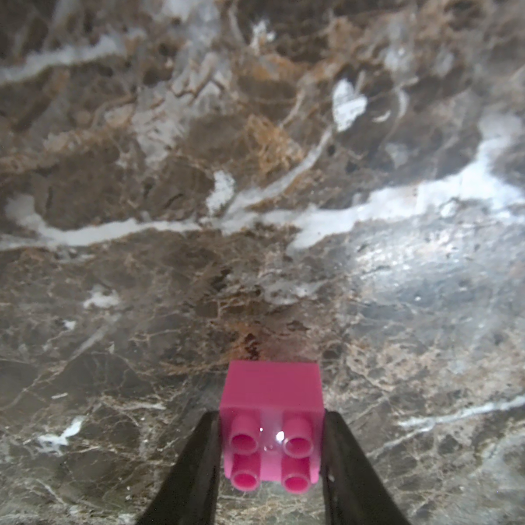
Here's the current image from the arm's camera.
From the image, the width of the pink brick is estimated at 1.2 inches.
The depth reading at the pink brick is 3.5 inches.
